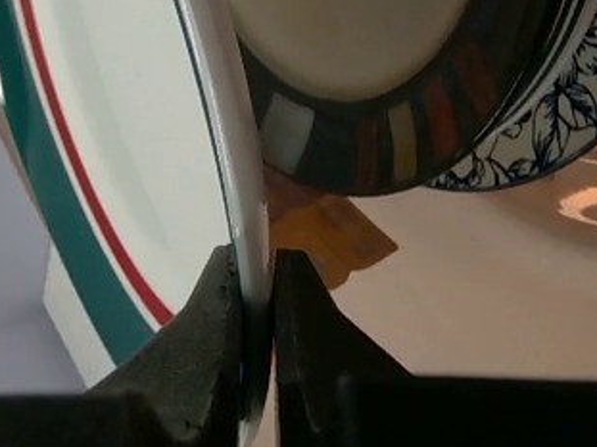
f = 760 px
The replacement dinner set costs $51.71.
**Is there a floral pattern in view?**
Yes, there is a floral pattern at the right side.

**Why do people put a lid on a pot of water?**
A lid traps heat so the water boils faster.

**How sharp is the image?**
Somewhat blurry and soft.

**I need to know: is pixel (530, 211) nearer the camera than pixel (567, 77) is? True or false?**
false

**Give me the range from the camera to pixel (438, 210).**
0.35 meters

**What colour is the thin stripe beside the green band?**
The thin stripe is red.

**Which would the camera see as farther away: pixel (588, 258) or the black-rimmed plate at (409, 52)?**
pixel (588, 258)

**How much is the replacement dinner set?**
The replacement dinner set costs $51.71.

**Camera-to-pixel (590, 215) range?**
0.29 meters

